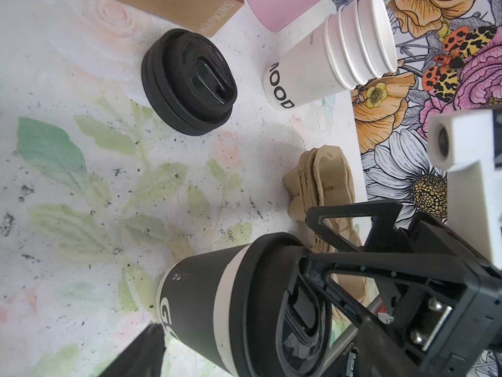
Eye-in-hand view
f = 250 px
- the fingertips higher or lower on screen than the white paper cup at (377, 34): lower
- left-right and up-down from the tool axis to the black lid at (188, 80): 6.5 centimetres to the left; 7.3 centimetres up
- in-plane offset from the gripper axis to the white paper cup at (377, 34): 11.7 centimetres to the right; 11.1 centimetres up
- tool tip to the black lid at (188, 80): 19.7 centimetres
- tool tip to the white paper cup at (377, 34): 28.8 centimetres
